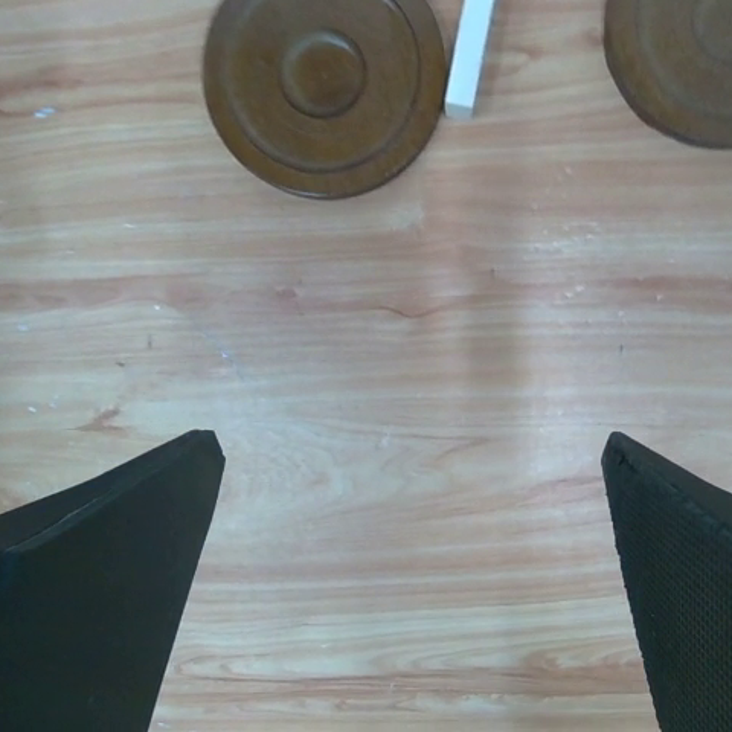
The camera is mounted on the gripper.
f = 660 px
To get to the grooved coaster at x=729, y=67 in this view, which way must the smooth coaster at x=325, y=69 slide, left or right?
[a] right
[b] left
Answer: a
Would going 30 cm forward leave the gripper's fingertips short of the grooved coaster at x=729, y=67?
[a] No
[b] Yes
Answer: a
